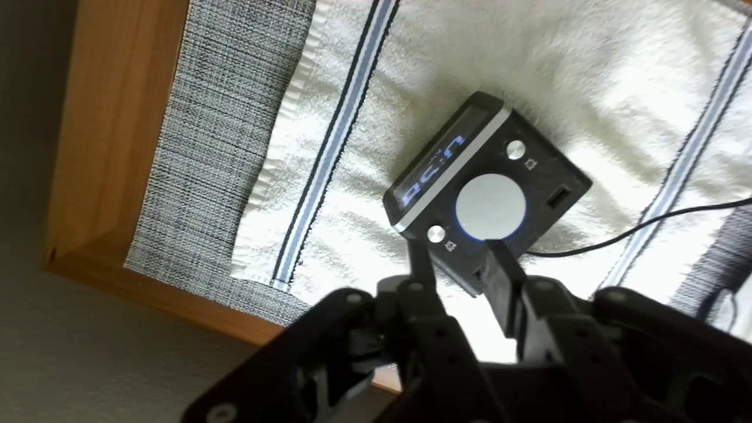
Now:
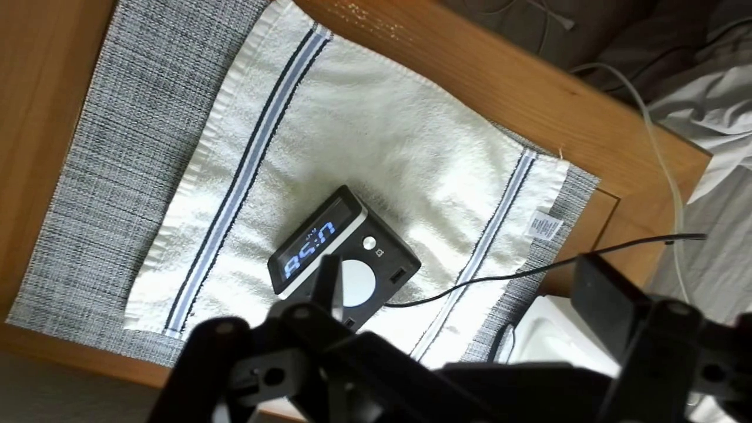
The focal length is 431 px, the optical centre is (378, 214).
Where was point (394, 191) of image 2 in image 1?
[545, 97]
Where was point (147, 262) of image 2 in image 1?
[251, 200]
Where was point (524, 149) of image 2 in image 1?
[747, 20]
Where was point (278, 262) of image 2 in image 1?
[394, 195]
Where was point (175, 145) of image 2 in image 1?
[277, 63]
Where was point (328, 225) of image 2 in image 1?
[456, 140]
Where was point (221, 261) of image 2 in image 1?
[330, 198]
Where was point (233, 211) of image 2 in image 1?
[342, 137]
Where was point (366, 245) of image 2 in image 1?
[511, 154]
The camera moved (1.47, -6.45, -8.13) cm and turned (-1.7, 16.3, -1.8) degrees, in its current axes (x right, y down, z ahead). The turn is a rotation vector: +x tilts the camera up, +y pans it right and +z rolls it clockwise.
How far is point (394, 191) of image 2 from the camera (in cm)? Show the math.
Same point in image 1: (545, 97)
Lens distortion: small
Without the rotation = (545, 97) rotated by (1.7, -16.3, 1.8) degrees = (419, 94)
Disparity in y = 94 - 191 = -97 px
Pixels from centre = 94 - 214 = -120 px
Depth = (focal length · move down - pixels from centre · move ahead) / disparity = (431 · (-6.45) - (-120) · (-8.13)) / (-97) = (-2779.95 - 975.6) / (-97) = -3755.55 / (-97) = 38.7 cm
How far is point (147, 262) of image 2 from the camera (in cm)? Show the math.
Same point in image 1: (251, 200)
Lens distortion: small
Without the rotation = (251, 200) rotated by (1.7, -16.3, 1.8) degrees = (102, 178)
Disparity in y = 178 - 262 = -84 px
Pixels from centre = 178 - 214 = -36 px
Depth = (focal length · move down - pixels from centre · move ahead) / disparity = (431 · (-6.45) - (-36) · (-8.13)) / (-84) = (-2779.95 - 292.68) / (-84) = -3072.63 / (-84) = 36.6 cm
